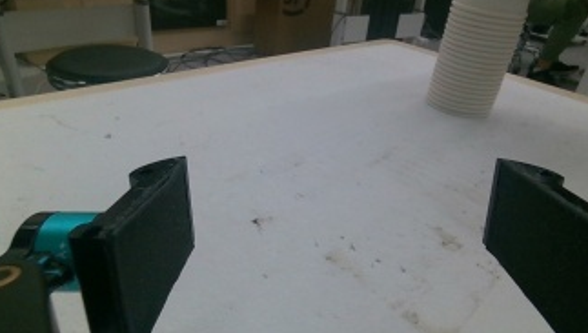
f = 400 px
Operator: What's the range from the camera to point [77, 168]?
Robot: roughly 272 millimetres
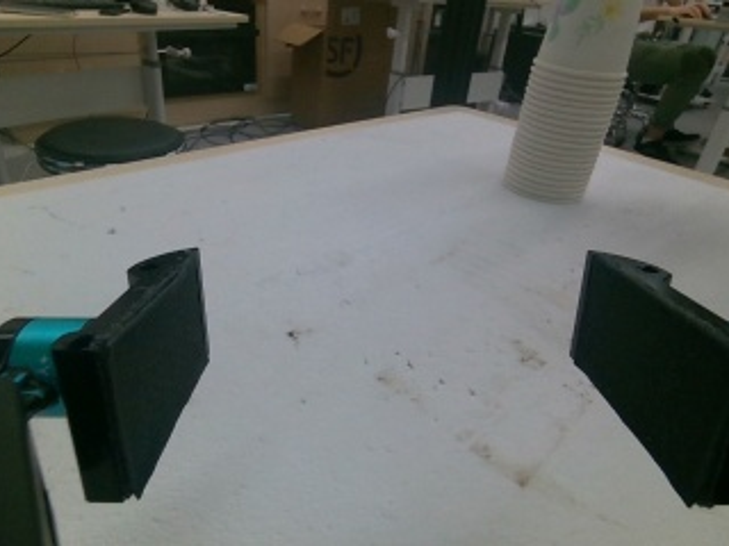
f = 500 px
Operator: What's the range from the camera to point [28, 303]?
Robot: roughly 242 millimetres
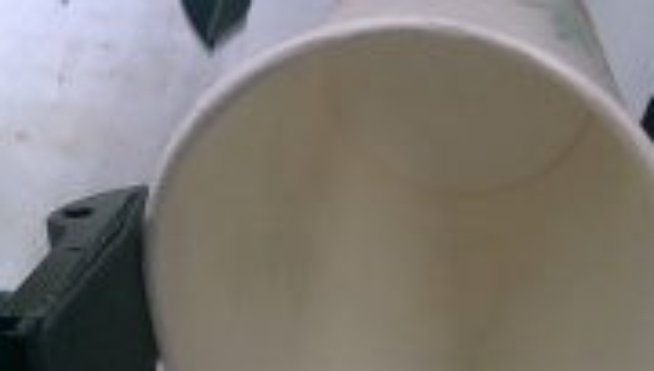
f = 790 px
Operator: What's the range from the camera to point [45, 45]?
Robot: roughly 238 millimetres
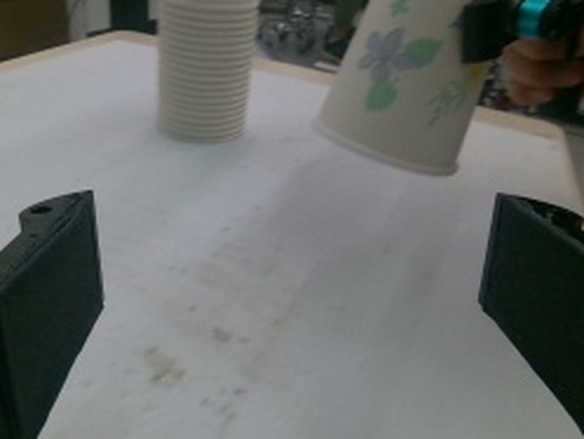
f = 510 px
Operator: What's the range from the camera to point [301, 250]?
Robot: roughly 286 millimetres
